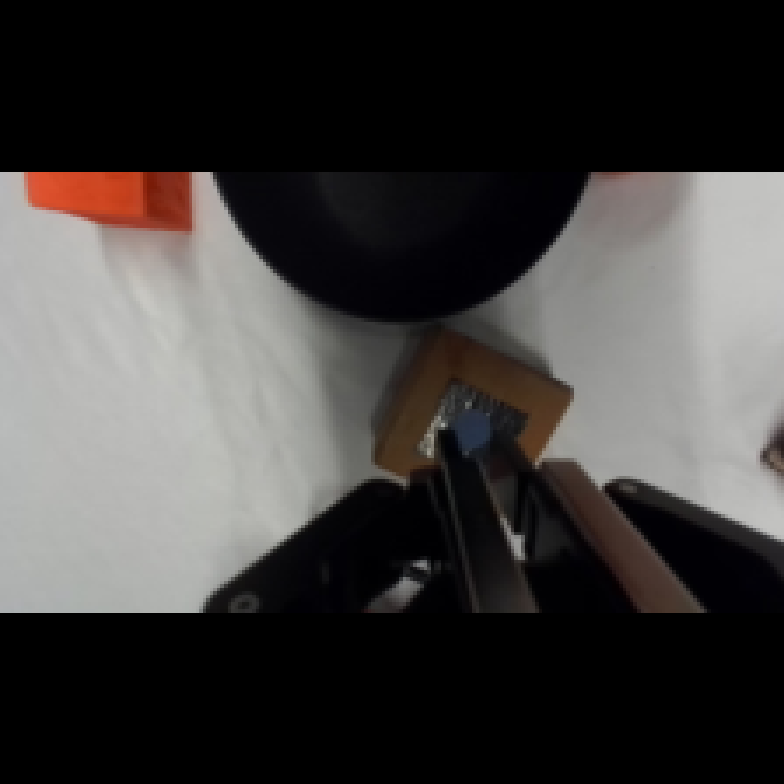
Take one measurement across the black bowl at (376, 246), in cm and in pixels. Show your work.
Actual span: about 14.0 cm
Edge pixels: (253, 246), (547, 246)
Span in pixels = 547 - 253 = 294 px
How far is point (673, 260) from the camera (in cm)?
26.1
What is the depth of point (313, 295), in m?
0.20
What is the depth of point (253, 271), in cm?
26.1
